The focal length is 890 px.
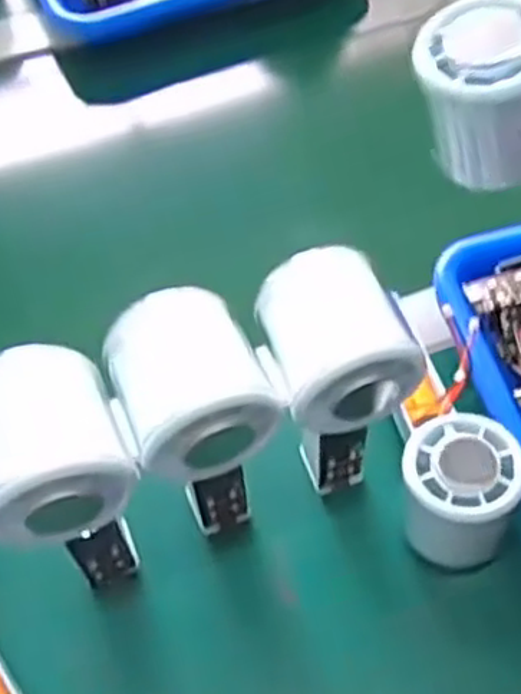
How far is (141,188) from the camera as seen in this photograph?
55.27 inches

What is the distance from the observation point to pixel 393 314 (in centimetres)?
36.4

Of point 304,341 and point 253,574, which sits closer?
point 304,341

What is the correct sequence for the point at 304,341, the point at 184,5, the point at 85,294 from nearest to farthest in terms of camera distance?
the point at 304,341
the point at 184,5
the point at 85,294

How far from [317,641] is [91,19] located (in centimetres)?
46.5

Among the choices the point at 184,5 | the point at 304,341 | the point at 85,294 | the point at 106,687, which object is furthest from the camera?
the point at 85,294

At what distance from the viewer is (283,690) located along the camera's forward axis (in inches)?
16.56

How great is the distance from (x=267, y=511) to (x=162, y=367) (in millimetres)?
137

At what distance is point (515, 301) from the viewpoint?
1.549 ft

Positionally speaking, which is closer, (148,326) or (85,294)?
(148,326)

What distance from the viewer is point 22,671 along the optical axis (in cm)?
42.7

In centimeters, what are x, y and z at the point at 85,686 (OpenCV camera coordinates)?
(-8.3, 16.1, 42.4)

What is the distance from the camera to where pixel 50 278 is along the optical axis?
53.47 inches

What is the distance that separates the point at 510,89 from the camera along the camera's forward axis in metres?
0.34

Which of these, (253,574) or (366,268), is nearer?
(366,268)

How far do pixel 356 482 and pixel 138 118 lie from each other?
1023mm

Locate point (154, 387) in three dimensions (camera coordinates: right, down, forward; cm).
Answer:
(-4.1, 1.6, 35.3)

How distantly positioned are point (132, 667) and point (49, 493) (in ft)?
0.47

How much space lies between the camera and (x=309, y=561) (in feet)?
1.47

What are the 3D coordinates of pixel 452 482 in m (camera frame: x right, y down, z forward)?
(0.089, 0.063, 0.400)

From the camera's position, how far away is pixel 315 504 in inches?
18.23

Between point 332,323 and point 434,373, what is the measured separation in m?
0.12

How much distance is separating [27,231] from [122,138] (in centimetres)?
20.6
